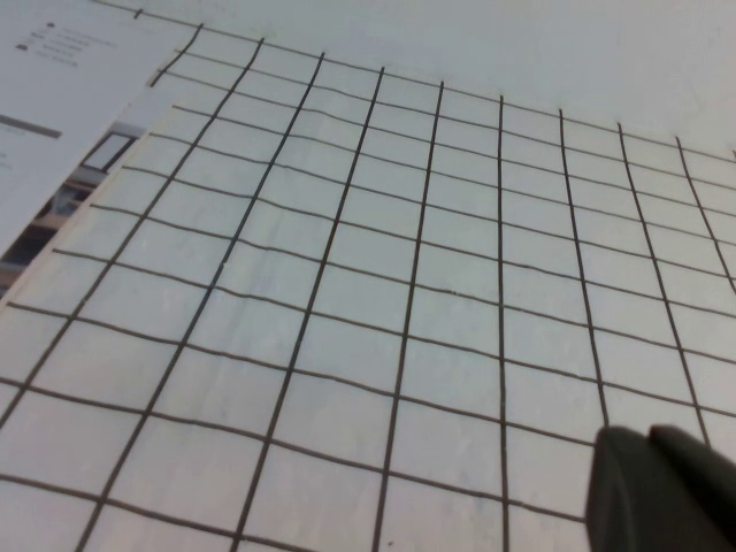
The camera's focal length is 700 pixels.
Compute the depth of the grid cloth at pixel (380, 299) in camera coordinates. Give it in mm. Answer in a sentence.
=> From the lens, the grid cloth at pixel (380, 299) is about 354mm away.
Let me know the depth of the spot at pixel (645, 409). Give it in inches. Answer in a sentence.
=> The estimated depth of the spot at pixel (645, 409) from the camera is 13in.
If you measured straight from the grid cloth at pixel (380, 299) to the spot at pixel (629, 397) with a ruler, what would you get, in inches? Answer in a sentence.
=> Measured point to point, the grid cloth at pixel (380, 299) and the spot at pixel (629, 397) are 5in apart.
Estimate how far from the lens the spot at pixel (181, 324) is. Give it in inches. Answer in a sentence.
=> Along the camera's viewing axis, the spot at pixel (181, 324) is 12in out.
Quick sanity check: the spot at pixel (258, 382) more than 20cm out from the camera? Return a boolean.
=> True
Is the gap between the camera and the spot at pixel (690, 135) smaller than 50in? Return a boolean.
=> True
